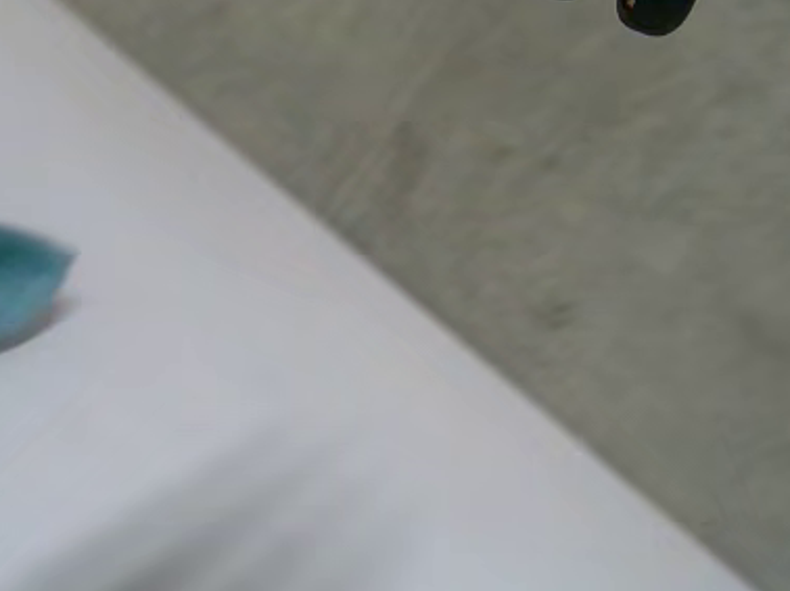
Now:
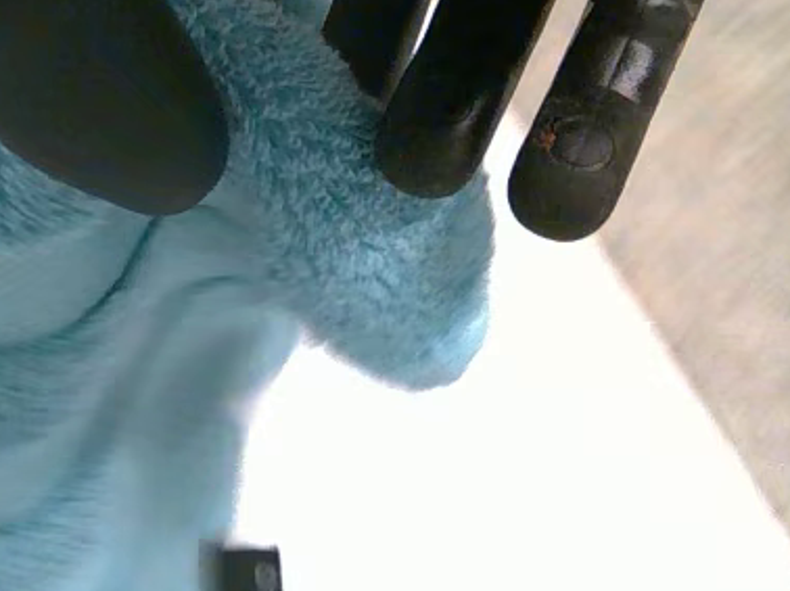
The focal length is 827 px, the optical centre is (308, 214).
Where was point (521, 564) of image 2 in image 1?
out of view
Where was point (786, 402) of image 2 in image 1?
out of view
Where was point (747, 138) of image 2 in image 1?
[692, 312]
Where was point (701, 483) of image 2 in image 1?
out of view
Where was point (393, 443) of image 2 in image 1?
out of view
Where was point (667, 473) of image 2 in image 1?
out of view
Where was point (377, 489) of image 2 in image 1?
out of view
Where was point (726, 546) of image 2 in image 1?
out of view
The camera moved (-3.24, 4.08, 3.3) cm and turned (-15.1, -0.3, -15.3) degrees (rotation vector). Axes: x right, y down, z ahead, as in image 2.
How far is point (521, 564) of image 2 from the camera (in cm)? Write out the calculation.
Match in image 1: out of view, so can't triangulate
Depth: about 40.4 cm
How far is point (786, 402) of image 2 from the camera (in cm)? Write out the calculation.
Match in image 1: out of view, so can't triangulate
Depth: about 61.5 cm
